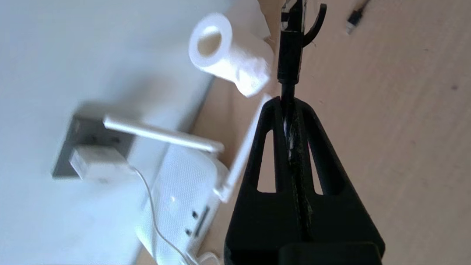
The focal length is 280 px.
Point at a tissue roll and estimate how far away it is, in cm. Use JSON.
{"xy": [229, 54], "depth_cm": 34.8}
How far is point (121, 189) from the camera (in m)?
0.44
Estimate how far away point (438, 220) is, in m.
0.28
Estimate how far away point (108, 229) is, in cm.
45.8
